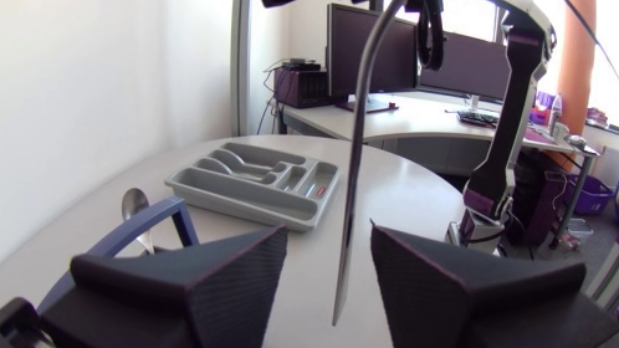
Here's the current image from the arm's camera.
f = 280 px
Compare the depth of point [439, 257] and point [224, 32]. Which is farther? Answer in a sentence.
Of point [439, 257] and point [224, 32], the more distant from the viewpoint is point [224, 32].
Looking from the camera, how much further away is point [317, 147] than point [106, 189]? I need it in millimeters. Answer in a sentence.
Measured from the camera, point [317, 147] sits behind point [106, 189] by 324 mm.
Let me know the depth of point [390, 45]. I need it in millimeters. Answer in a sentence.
Point [390, 45] sits 1408 mm from the camera.
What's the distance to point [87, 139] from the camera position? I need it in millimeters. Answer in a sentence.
Looking through the camera, point [87, 139] is about 592 mm away.
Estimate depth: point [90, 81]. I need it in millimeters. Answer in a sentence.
The camera is separated from point [90, 81] by 560 mm.
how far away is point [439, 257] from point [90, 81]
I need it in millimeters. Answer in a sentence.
From point [90, 81] to point [439, 257] it is 843 mm.
